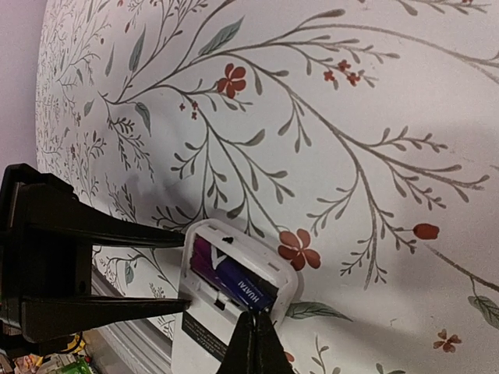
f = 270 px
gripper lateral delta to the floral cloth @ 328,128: 25 millimetres to the right
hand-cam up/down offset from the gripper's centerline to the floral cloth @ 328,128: 68 millimetres up
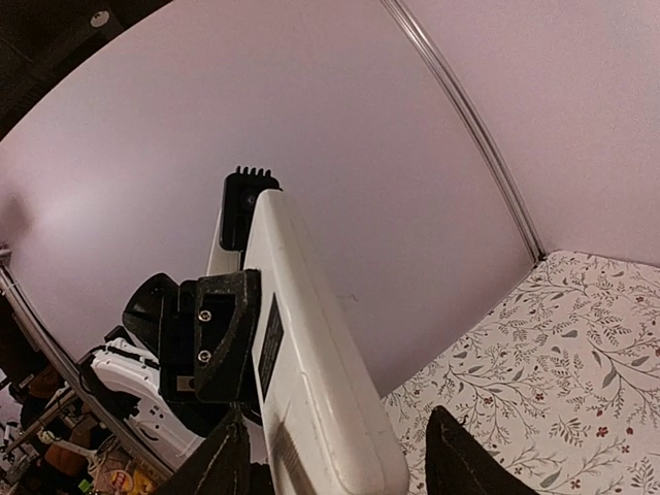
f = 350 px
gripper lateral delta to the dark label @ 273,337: 18 millimetres to the left
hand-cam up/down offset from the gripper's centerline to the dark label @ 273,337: 20 millimetres up
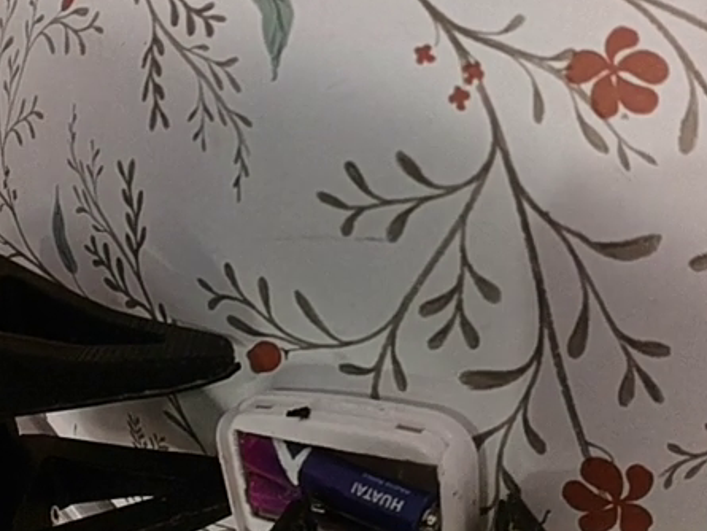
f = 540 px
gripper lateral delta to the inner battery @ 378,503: 5 millimetres to the left
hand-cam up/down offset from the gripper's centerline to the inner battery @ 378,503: 7 millimetres up
